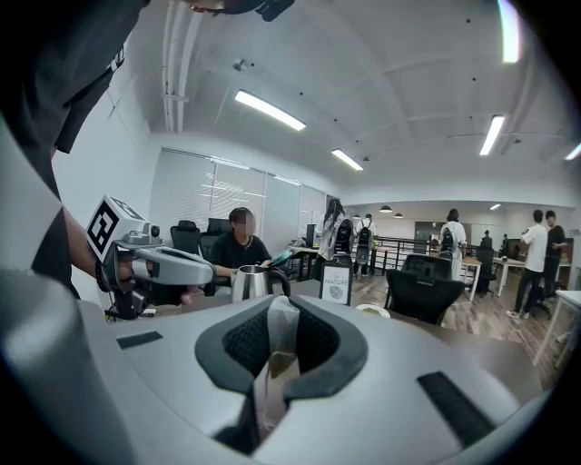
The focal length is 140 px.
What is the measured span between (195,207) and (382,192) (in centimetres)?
489.5

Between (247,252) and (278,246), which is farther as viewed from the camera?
(278,246)

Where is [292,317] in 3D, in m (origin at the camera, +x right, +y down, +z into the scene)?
(0.002, 0.065, 0.090)

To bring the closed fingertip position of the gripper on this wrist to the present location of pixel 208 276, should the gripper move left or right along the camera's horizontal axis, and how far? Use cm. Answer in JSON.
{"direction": "left", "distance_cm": 10.0}

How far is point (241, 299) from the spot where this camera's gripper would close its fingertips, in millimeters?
379

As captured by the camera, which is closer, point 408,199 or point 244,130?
point 244,130

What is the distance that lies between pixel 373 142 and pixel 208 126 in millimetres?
4043

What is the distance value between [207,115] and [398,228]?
6.253m

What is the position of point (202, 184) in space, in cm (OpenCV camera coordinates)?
(-162.4, -83.4, 225.8)

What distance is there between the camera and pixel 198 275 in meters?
0.150

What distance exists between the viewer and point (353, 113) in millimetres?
2283

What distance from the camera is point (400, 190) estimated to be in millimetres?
3244

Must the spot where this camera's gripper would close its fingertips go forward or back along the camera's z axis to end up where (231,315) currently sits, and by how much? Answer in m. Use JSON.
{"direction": "back", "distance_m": 0.037}

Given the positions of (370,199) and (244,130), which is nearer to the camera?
(244,130)

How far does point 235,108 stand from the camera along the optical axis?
7.121 ft

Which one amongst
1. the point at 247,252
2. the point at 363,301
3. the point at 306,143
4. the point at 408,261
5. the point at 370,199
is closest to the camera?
the point at 363,301

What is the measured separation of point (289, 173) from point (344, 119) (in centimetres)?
188.0

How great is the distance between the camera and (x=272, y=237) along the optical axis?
3.182 m

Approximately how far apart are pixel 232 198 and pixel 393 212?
5.085 metres

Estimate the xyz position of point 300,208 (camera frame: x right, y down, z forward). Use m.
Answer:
(0.281, -0.564, 3.663)

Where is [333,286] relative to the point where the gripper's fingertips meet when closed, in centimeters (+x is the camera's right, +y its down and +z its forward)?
(22.0, 22.5, 51.3)

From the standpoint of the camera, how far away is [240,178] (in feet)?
8.786

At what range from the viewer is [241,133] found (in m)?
2.564

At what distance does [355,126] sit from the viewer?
2664mm

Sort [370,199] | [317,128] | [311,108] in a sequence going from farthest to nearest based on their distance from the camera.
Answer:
[370,199] → [317,128] → [311,108]

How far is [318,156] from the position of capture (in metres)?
3.999

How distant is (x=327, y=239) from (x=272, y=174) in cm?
218.4
